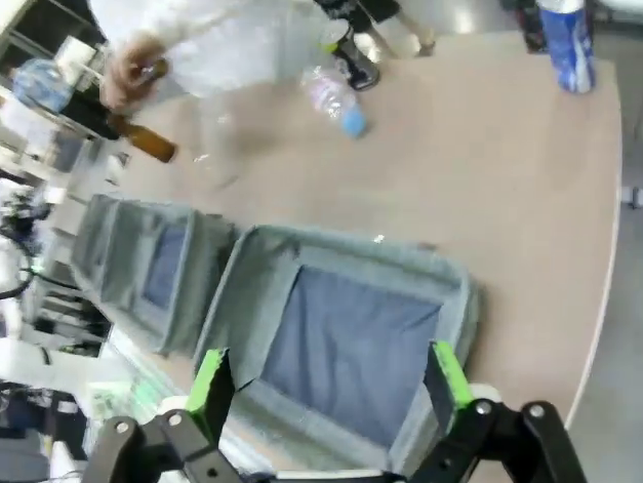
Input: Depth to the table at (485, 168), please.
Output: 38.8 cm
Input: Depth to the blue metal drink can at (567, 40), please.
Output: 27.7 cm
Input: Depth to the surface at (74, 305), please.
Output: 217.1 cm
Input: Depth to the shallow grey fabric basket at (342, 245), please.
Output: 38.9 cm
